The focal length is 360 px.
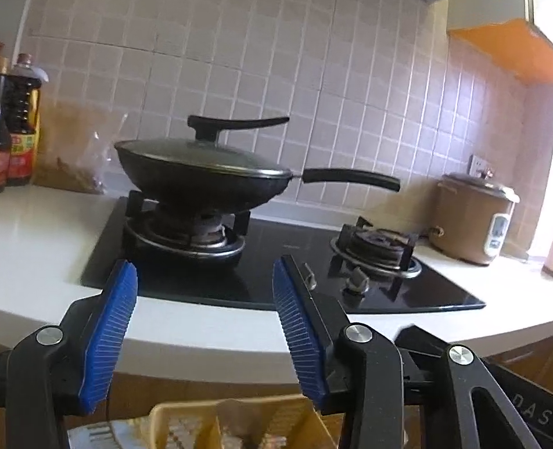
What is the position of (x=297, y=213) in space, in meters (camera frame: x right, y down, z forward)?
(0.057, -0.030, 0.993)

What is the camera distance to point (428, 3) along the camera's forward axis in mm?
935

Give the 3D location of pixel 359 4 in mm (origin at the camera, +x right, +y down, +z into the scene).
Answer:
(270, -614, 871)

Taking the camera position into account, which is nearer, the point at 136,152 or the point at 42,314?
the point at 42,314

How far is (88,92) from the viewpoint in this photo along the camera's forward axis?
0.736m

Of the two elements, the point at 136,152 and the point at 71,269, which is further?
the point at 136,152

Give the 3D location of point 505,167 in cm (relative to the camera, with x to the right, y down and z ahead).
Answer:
(95.1, -19.0, 123.1)

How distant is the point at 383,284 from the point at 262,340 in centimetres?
32.7

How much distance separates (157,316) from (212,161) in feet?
0.753

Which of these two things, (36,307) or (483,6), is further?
(483,6)

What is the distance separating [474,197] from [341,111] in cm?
46.6

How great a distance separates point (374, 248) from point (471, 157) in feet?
2.331

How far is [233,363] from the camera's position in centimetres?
36.6

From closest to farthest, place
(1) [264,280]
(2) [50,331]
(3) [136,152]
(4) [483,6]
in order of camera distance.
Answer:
(2) [50,331], (3) [136,152], (1) [264,280], (4) [483,6]

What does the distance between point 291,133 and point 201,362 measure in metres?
0.703

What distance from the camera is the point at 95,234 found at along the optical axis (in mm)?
531

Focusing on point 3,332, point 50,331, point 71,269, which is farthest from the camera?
point 71,269

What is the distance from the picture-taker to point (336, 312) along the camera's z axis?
0.097 m

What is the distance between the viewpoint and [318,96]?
919 mm

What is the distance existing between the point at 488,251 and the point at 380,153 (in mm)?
451

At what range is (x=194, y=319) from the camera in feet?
1.303

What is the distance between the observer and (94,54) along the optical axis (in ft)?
2.333

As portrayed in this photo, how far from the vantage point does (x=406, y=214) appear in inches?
44.43
